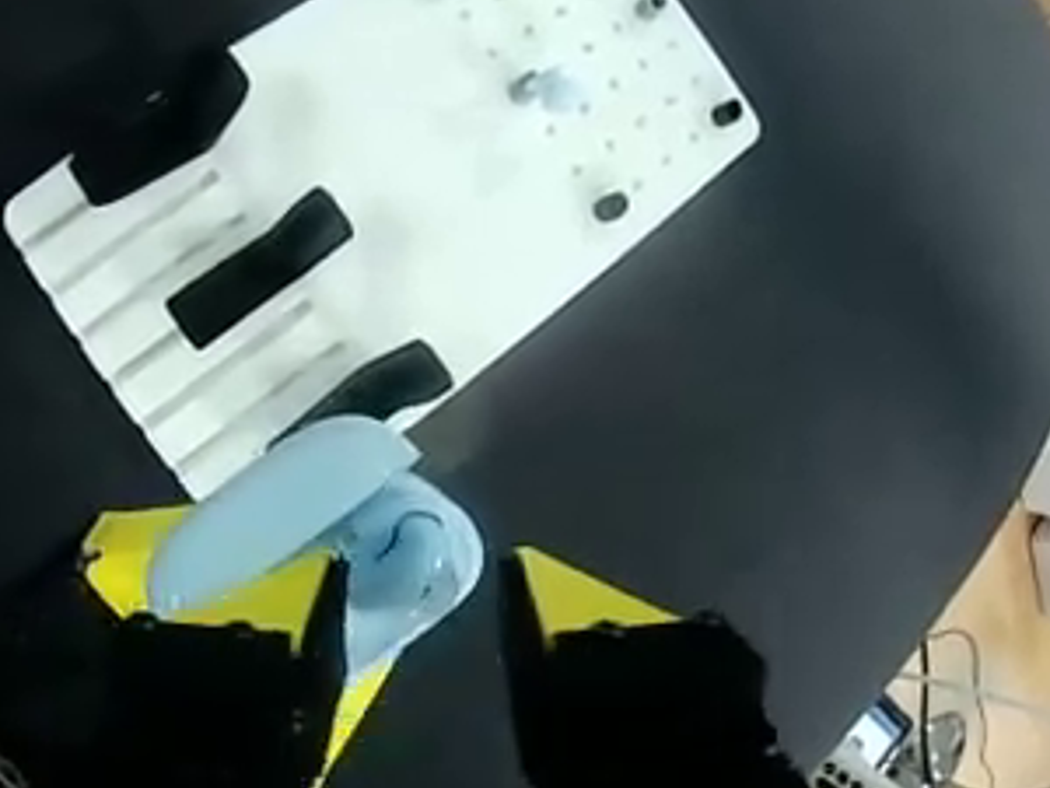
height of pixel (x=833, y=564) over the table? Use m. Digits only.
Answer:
0.000
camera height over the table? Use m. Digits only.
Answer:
0.277
